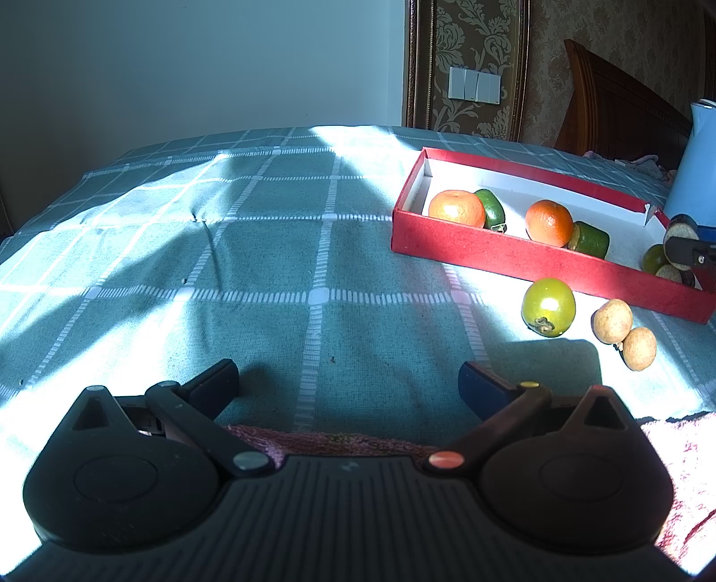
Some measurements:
What distance separates the spot at (600, 152) from the camera? -> 35 inches
The spot at (218, 198) — depth? -> 13 inches
Quick one: the spot at (222, 193) nearer the lens than the spot at (587, 262)? -> no
i need the depth for the spot at (311, 339) -> 7 inches
Please tell me the depth of the spot at (348, 208) as seen from the camera. -> 12 inches
For this image, determine the depth of the spot at (581, 344). -> 7 inches
What distance is there between the spot at (222, 193) and the spot at (311, 339)? -> 9 inches
